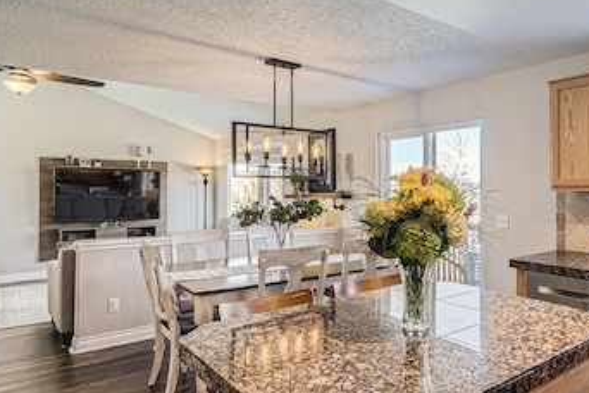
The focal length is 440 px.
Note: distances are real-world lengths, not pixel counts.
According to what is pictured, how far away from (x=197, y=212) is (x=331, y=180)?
494 centimetres

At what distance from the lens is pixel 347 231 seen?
5.05 metres

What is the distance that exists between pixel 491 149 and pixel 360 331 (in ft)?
9.13

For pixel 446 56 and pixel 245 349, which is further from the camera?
pixel 446 56

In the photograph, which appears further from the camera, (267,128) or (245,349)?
(267,128)

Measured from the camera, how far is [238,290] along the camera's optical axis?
123 inches

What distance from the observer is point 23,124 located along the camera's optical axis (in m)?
8.48

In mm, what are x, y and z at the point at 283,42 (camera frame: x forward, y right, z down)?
(3124, -49, -1067)

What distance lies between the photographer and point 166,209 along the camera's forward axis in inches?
374

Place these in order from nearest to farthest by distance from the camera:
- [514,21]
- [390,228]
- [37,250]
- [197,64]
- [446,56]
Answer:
[390,228] → [514,21] → [446,56] → [197,64] → [37,250]

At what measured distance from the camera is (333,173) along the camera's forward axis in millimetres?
5651

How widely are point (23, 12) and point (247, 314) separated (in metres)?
2.33

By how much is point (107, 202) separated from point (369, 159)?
5510 mm

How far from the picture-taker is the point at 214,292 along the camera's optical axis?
3.04 metres

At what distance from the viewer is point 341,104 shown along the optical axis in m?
5.25

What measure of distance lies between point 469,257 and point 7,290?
21.6ft

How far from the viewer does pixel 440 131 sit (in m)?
4.23

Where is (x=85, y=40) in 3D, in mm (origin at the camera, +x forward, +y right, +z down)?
(3380, -1359, -1068)

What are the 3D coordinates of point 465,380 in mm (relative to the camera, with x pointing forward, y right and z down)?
(991, 403, 430)

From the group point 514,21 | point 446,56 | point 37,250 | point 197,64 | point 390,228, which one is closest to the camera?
point 390,228

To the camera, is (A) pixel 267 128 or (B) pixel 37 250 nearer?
(A) pixel 267 128

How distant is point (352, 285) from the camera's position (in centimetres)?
200

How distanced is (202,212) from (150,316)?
17.5ft
